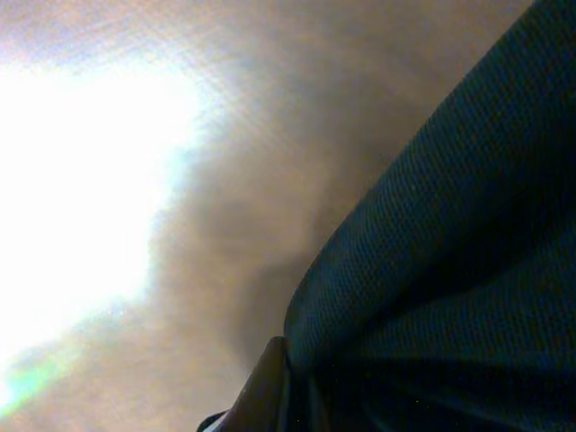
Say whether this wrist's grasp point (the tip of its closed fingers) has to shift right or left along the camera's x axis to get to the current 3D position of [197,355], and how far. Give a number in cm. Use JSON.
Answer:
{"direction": "left", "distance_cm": 3.5}

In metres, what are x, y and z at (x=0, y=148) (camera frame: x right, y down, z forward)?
(-0.127, -0.030, 0.173)

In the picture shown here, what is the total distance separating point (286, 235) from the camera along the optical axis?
11.6 centimetres

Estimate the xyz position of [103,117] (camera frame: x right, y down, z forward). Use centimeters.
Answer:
(-6.6, -3.6, 14.1)

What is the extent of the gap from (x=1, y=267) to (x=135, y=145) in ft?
0.372

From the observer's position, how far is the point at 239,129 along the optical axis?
116 mm

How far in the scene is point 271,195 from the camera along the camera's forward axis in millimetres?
115

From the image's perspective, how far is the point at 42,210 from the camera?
0.551 ft

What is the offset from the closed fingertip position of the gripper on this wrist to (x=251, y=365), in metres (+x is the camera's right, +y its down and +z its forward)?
(-0.014, 0.016, 0.036)

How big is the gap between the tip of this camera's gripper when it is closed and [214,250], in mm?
49

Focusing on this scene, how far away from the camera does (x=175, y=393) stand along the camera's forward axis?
0.497 ft

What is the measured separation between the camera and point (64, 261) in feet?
0.550

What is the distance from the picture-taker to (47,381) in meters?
0.193

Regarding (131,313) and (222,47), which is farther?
(131,313)

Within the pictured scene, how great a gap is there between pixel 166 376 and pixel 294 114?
11.2cm

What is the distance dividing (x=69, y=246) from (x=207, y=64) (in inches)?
3.98

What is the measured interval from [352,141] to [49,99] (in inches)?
4.86

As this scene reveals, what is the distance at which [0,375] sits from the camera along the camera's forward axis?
21.4cm

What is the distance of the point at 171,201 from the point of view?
0.439 feet

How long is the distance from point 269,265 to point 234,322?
0.085 ft

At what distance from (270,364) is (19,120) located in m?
0.155

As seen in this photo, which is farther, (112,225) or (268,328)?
(112,225)

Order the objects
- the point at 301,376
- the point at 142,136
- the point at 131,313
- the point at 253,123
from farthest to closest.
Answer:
1. the point at 131,313
2. the point at 142,136
3. the point at 253,123
4. the point at 301,376

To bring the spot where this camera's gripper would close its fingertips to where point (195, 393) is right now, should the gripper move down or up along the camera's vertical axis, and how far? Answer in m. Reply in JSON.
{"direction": "down", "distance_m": 0.032}

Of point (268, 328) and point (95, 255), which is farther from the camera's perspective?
point (95, 255)

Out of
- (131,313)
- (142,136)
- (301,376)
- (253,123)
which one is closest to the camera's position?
(301,376)

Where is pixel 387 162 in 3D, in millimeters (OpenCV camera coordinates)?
(25, -14, 98)
